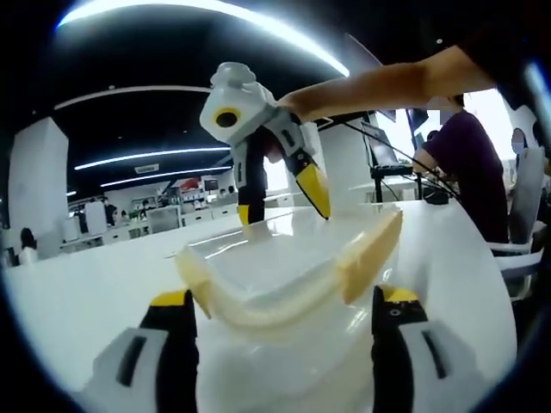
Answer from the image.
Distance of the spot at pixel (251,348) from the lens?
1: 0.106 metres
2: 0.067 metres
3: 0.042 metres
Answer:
1
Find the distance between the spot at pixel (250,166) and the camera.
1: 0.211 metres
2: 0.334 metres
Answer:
1
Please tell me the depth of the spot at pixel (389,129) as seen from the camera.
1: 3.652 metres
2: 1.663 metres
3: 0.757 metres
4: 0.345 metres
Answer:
1
